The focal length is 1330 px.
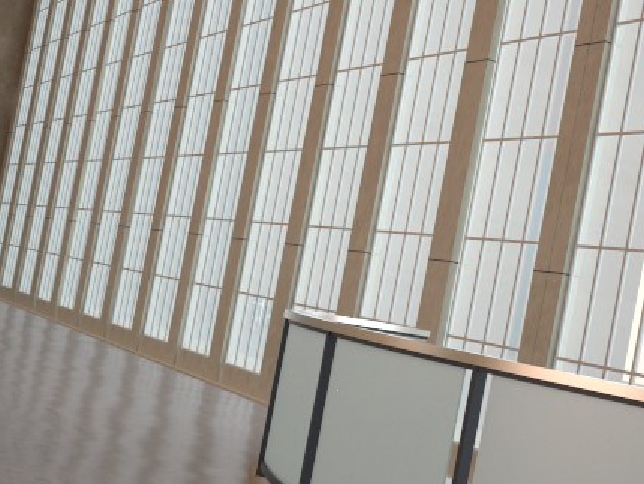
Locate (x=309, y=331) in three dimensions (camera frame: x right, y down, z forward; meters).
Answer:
(-0.11, 0.84, 12.43)

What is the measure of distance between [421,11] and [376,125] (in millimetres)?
2356

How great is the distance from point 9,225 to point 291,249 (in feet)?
96.5

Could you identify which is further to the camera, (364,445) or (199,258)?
(199,258)

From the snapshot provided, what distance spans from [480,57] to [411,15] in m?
3.21

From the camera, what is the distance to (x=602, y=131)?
19.3 m

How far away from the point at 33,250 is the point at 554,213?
34.8 meters

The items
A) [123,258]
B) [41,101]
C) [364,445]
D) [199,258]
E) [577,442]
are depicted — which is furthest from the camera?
[41,101]

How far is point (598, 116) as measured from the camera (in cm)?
1941

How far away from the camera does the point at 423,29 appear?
25261 millimetres

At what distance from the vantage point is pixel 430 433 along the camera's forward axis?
982 centimetres

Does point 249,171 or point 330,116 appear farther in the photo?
point 249,171

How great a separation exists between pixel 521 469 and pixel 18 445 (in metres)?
6.12

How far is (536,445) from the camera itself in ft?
29.2

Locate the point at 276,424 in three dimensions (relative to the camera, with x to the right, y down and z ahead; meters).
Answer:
(-0.44, 1.81, 13.17)

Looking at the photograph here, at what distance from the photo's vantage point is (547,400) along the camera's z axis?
888 centimetres

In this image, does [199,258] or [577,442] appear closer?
[577,442]

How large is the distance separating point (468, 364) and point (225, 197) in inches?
954

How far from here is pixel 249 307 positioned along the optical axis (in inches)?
1206

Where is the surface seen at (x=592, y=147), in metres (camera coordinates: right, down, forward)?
(4.00, -1.40, 19.39)

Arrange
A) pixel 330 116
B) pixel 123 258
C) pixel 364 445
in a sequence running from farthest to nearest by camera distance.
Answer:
pixel 123 258
pixel 330 116
pixel 364 445

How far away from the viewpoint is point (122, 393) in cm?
2019

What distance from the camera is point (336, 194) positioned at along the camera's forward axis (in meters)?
27.5
